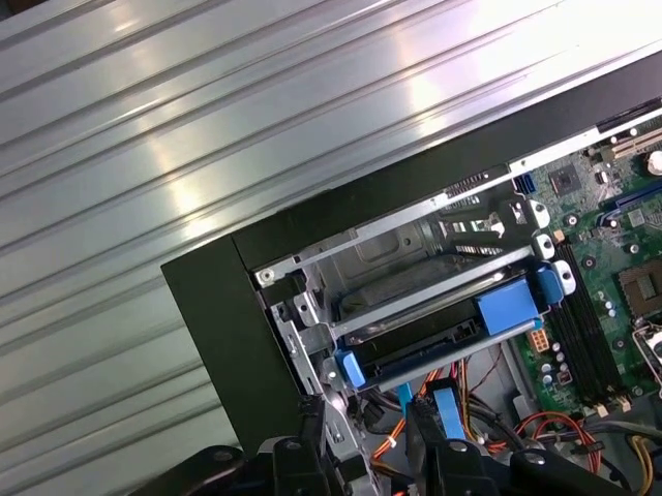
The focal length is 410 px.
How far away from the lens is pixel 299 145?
35.7 cm

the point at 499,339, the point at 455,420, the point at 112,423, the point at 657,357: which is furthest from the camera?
the point at 112,423

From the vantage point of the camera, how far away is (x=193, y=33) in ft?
1.146

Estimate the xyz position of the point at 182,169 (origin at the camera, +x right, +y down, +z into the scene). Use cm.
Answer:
(-13.0, -7.3, 35.7)

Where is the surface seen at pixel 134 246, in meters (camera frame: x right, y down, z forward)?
(-0.173, -0.006, 0.360)

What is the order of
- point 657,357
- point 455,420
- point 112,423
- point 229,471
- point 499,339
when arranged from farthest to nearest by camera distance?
point 112,423
point 657,357
point 499,339
point 455,420
point 229,471

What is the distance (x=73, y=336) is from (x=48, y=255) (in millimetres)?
75

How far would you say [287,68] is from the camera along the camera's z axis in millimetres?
353

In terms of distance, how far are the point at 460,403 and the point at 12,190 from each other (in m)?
0.411

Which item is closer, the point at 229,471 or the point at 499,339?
the point at 229,471

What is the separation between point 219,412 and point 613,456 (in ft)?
1.170

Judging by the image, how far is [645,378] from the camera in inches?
13.73

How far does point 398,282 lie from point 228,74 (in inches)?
9.09

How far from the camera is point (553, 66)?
355 millimetres

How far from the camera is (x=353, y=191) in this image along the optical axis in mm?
183

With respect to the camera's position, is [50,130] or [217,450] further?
[50,130]

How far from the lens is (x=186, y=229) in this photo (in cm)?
36.0

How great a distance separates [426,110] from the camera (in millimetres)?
356

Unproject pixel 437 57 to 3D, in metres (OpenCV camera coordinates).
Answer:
(0.092, -0.170, 0.354)

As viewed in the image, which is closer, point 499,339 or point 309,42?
point 499,339

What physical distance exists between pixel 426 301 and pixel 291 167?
19.7 cm

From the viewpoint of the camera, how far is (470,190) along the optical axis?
0.620 feet

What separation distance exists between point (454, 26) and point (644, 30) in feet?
0.547
